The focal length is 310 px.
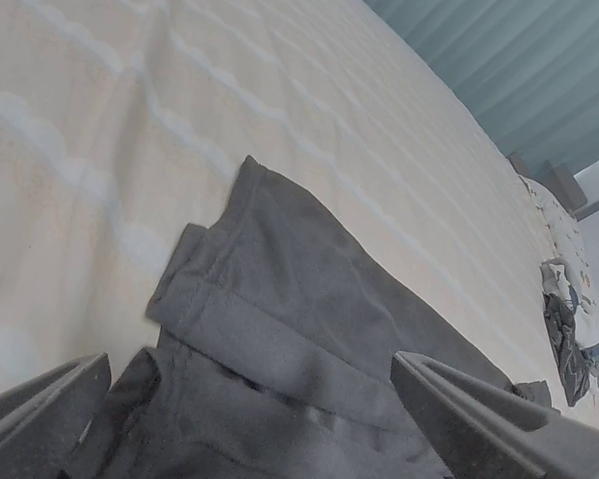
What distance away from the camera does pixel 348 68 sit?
405 millimetres

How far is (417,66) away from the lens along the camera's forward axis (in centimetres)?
86.5

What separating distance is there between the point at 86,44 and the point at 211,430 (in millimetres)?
225

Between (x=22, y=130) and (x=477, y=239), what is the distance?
522 millimetres

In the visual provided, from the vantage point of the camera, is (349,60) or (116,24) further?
(349,60)

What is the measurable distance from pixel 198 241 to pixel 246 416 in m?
0.080

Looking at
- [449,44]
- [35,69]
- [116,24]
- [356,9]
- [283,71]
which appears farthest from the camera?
[449,44]

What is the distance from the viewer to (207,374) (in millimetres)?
115

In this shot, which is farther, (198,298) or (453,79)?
(453,79)

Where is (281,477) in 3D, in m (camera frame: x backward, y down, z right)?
(-0.110, 0.098, -0.004)

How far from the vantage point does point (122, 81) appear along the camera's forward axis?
5.82 inches

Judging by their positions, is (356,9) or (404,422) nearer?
(404,422)

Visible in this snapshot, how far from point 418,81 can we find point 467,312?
0.650 m

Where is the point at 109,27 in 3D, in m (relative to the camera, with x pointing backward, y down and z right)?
(-0.159, -0.150, -0.130)

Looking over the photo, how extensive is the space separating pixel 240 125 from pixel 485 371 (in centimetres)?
31.2

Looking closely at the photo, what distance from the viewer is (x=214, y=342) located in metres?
0.121

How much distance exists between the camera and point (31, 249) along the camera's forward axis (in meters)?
0.091

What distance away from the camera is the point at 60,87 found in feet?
0.400

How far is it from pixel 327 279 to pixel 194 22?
0.243 metres

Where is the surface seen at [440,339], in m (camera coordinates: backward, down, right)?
(-0.233, 0.079, 0.112)

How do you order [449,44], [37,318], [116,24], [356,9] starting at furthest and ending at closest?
[449,44] → [356,9] → [116,24] → [37,318]

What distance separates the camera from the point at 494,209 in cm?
61.2

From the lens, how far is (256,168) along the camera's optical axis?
7.05 inches
